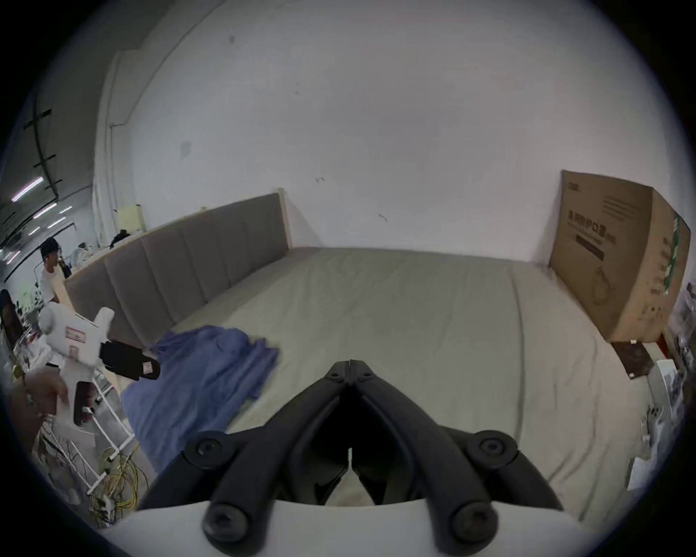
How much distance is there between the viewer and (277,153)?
3.359 ft

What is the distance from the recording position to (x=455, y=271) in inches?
29.89

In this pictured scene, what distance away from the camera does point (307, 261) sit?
3.262ft

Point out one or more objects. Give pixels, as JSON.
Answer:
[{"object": "cardboard box", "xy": [617, 260]}]

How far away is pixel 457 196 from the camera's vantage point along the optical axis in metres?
0.813

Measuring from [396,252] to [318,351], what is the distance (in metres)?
0.688

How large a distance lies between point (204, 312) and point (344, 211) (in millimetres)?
822

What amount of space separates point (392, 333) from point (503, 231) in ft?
2.594

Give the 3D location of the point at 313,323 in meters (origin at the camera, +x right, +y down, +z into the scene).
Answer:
(-0.097, 0.126, 0.563)

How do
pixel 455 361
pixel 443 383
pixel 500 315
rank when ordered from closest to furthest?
1. pixel 443 383
2. pixel 455 361
3. pixel 500 315

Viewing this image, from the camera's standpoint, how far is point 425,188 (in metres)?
0.856

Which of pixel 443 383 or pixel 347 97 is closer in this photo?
pixel 443 383

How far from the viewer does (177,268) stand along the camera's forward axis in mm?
590

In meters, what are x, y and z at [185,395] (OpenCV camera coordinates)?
(-0.383, 0.274, 0.333)

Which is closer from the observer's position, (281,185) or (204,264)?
(204,264)

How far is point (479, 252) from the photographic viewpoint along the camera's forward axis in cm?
88.4

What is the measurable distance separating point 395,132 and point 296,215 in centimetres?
72.4

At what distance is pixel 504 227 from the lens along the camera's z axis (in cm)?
78.0
